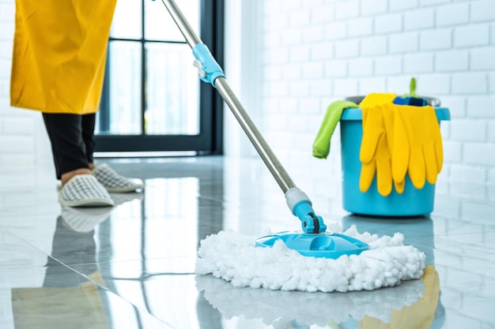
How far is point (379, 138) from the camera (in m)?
2.467
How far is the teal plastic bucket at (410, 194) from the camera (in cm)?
252.3
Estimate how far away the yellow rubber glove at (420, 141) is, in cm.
245.8
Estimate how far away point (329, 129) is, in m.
2.522
